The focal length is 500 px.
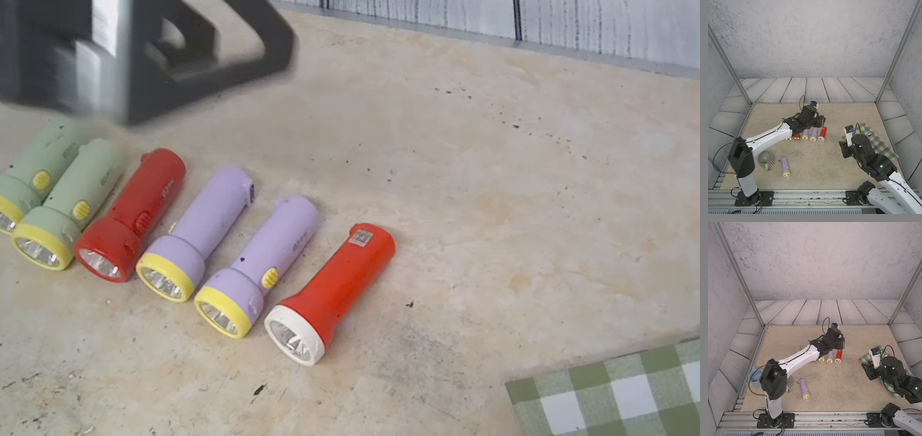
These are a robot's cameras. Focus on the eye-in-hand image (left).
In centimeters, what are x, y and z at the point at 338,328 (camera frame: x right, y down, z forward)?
(-0.9, 8.1, 37.4)

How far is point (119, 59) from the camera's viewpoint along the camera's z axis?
0.151 meters

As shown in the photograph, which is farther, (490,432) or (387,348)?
(387,348)

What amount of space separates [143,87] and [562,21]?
1.621ft

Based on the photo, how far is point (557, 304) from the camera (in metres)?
0.366

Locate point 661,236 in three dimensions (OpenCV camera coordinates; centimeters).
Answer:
(24.7, 1.5, 39.2)

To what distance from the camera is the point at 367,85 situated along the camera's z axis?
53.4cm

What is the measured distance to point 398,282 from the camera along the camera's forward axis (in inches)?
15.43

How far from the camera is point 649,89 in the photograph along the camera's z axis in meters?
0.489

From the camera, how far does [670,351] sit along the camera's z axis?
315mm

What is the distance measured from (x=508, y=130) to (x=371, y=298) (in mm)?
209

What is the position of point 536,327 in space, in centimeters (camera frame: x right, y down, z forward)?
(13.7, 7.6, 35.5)

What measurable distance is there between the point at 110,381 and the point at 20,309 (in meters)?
0.113

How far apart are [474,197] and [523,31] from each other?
0.721 ft

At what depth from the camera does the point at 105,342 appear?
38.7 centimetres

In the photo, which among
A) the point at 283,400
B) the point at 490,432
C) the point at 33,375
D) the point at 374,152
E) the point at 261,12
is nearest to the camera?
the point at 261,12

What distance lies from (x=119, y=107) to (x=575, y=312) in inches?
12.86

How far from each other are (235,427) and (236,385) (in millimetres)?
30

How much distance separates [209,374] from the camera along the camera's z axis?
36.2cm

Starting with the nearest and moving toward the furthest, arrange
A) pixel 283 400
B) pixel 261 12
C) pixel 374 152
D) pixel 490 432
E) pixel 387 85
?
pixel 261 12
pixel 490 432
pixel 283 400
pixel 374 152
pixel 387 85

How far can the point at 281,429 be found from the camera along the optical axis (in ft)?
1.082

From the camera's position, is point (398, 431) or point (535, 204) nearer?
point (398, 431)

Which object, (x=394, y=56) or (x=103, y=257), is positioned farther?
(x=394, y=56)
